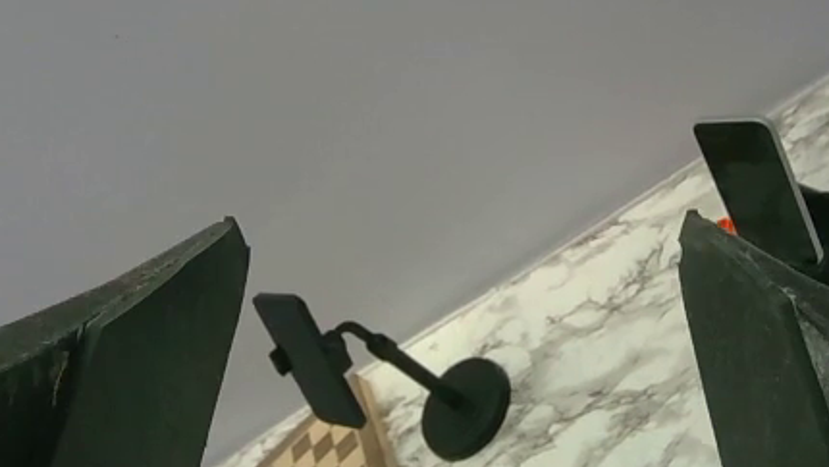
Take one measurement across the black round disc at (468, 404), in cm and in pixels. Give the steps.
Real span: about 10.9 cm
Edge pixels: (436, 454), (496, 364)
Span in the image = sqrt((496 - 436)^2 + (454 - 364)^2) = 108 px
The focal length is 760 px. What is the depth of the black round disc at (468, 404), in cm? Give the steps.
Distance from the camera = focal length * real span / span in the image = 760 * 10.9 / 108 = 76.7 cm
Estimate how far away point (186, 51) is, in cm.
71.6
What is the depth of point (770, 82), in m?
0.805
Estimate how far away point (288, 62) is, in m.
0.733
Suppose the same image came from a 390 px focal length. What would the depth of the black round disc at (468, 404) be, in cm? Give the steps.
Distance from the camera = focal length * real span / span in the image = 390 * 10.9 / 108 = 39.4 cm
